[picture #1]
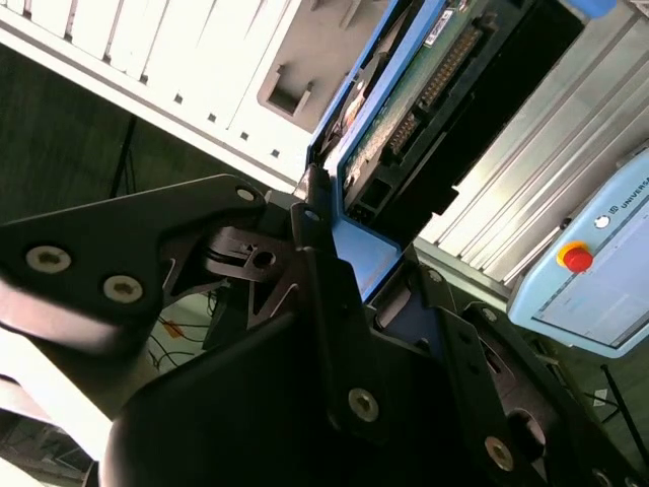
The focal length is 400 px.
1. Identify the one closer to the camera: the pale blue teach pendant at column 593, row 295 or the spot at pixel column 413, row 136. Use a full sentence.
Between the pale blue teach pendant at column 593, row 295 and the spot at pixel column 413, row 136, the one more in the foreground is the spot at pixel column 413, row 136.
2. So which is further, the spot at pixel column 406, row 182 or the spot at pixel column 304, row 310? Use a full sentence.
For the spot at pixel column 406, row 182 versus the spot at pixel column 304, row 310, the deeper object is the spot at pixel column 406, row 182.
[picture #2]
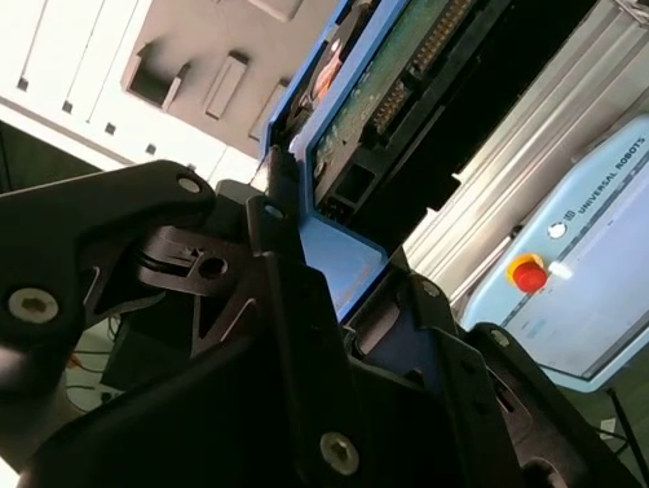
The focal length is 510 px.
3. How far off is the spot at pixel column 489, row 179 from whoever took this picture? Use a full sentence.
The spot at pixel column 489, row 179 appears at a camera distance of 50.5 cm.
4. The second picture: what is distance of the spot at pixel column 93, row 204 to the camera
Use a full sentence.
The estimated depth of the spot at pixel column 93, row 204 from the camera is 8.8 cm.
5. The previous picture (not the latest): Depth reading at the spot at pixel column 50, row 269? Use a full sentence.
The spot at pixel column 50, row 269 sits 6.6 cm from the camera.
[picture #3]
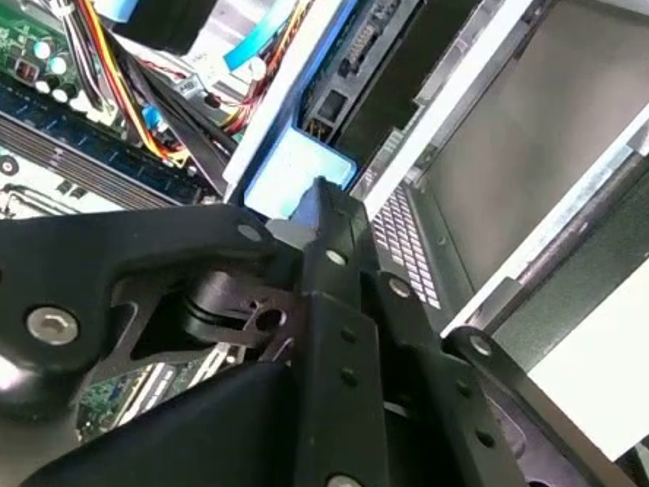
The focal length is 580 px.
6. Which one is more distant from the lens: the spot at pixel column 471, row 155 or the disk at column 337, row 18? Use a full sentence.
Between the spot at pixel column 471, row 155 and the disk at column 337, row 18, the one lying at greater depth is the spot at pixel column 471, row 155.
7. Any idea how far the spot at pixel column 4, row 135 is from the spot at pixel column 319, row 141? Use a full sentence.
As the crow flies, the spot at pixel column 4, row 135 to the spot at pixel column 319, row 141 is 21.2 cm.
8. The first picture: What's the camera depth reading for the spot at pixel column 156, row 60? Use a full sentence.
The spot at pixel column 156, row 60 has a depth from the camera of 41.6 cm.
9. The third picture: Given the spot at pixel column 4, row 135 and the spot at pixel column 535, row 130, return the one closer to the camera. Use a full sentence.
For the spot at pixel column 4, row 135 versus the spot at pixel column 535, row 130, closer to the camera is the spot at pixel column 535, row 130.
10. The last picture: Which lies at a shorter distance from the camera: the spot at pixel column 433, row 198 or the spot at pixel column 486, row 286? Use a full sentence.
The spot at pixel column 433, row 198 and the spot at pixel column 486, row 286 differ in depth, and the closer of them is the spot at pixel column 486, row 286.
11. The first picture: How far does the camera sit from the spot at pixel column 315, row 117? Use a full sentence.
The scene depth at the spot at pixel column 315, row 117 is 43.4 cm.
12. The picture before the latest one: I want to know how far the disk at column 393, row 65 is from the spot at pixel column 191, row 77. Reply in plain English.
Straight-line distance, the disk at column 393, row 65 to the spot at pixel column 191, row 77: 33.6 cm.
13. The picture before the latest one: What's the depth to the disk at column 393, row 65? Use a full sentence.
The z-distance from the camera to the disk at column 393, row 65 is 12.6 cm.
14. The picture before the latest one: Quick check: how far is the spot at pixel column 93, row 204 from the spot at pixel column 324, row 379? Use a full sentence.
The real-world distance between the spot at pixel column 93, row 204 and the spot at pixel column 324, row 379 is approximately 5.0 cm.
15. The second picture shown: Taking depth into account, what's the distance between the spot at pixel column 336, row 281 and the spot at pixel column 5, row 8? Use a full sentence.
The 3D distance between the spot at pixel column 336, row 281 and the spot at pixel column 5, row 8 comes to 41.2 cm.
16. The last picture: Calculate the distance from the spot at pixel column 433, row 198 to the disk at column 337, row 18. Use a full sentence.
The distance from the spot at pixel column 433, row 198 to the disk at column 337, row 18 is 15.8 cm.
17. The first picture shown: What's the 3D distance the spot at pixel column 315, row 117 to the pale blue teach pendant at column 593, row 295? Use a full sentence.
A straight line from the spot at pixel column 315, row 117 to the pale blue teach pendant at column 593, row 295 would be 42.7 cm long.
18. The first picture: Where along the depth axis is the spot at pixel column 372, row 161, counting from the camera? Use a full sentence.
Relative to the camera, the spot at pixel column 372, row 161 sits at a depth of 13.1 cm.
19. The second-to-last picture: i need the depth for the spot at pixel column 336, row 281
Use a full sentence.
Along the camera's viewing axis, the spot at pixel column 336, row 281 is 13.8 cm out.
